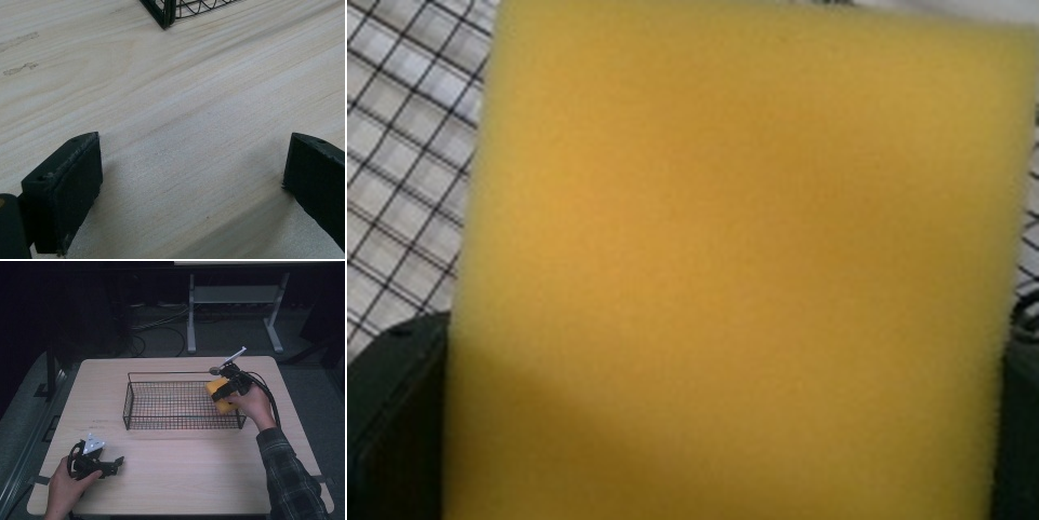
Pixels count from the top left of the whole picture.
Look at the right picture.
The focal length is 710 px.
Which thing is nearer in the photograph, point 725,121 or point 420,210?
point 725,121

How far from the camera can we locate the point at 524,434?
0.08m

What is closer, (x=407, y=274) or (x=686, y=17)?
(x=686, y=17)

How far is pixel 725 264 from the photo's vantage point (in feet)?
0.28

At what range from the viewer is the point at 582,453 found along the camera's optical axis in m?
0.08

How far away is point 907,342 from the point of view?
8.5 centimetres

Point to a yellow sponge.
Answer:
(725, 352)

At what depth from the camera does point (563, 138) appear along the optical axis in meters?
0.09

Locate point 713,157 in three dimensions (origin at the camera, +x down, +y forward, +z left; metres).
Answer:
(-0.012, 0.085, -0.002)

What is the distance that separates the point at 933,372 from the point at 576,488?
0.04 metres

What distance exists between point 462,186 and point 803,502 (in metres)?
0.15

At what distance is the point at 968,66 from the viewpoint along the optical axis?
0.09 metres

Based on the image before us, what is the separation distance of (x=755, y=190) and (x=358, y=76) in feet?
0.54

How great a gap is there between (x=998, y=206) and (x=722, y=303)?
0.113 feet

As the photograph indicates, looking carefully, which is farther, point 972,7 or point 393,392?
point 972,7

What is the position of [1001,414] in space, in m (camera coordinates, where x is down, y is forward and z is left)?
(0.019, 0.087, -0.037)

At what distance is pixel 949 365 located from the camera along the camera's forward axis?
85mm

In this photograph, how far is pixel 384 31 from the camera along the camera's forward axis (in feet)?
0.68
